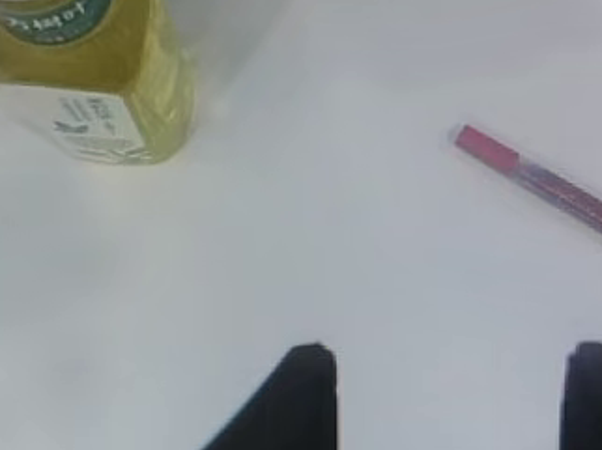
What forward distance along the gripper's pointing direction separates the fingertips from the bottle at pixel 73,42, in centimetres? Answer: Roughly 20.7 cm.
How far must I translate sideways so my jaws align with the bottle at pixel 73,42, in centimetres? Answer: Roughly 12.7 cm to the left for the bottle at pixel 73,42.
